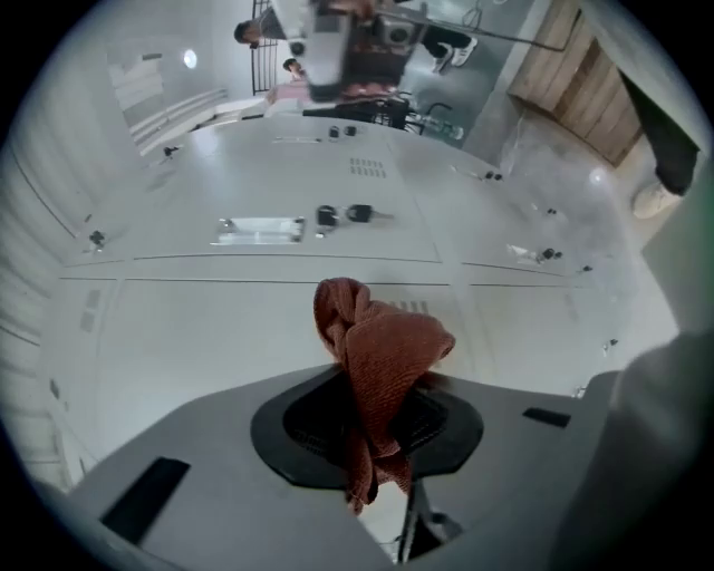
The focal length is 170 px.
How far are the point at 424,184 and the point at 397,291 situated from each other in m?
0.227

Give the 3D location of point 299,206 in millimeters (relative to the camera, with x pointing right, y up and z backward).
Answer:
(-75, 98, -196)

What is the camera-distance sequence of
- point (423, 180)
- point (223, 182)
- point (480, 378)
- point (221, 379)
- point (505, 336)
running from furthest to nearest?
point (423, 180), point (223, 182), point (505, 336), point (480, 378), point (221, 379)

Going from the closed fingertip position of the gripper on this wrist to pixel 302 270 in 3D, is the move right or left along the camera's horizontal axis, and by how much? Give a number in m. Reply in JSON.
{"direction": "left", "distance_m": 0.064}

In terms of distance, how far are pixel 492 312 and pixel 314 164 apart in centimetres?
34.8

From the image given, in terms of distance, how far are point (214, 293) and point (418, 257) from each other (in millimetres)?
229

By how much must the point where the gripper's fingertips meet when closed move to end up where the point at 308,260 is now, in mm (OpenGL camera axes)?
(-60, 78, -59)

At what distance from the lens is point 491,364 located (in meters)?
0.155

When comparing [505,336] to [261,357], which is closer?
[261,357]

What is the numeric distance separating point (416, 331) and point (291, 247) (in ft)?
0.486

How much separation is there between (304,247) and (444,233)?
0.196 meters

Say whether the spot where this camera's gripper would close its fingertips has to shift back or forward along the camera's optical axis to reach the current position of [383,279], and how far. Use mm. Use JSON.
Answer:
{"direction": "forward", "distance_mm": 65}

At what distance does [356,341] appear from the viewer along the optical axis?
0.101 metres

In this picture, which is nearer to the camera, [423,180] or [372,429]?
[372,429]

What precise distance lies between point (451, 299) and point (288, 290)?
17.7 cm

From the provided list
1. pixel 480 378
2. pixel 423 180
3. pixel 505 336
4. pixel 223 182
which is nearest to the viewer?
pixel 480 378

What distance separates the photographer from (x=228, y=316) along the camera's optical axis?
5.26 inches

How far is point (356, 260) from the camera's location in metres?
0.179

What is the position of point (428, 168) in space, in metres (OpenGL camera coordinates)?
(0.149, 0.246, -0.303)

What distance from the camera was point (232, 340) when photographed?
0.126 m

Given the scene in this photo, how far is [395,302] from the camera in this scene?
0.166 metres

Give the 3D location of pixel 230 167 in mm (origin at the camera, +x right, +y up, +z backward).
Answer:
(-228, 207, -220)

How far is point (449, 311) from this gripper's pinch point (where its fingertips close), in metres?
0.114

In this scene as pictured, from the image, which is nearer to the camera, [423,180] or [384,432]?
[384,432]

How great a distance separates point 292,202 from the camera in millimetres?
198

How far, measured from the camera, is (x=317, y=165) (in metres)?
0.240

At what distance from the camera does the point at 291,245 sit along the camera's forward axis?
173 millimetres
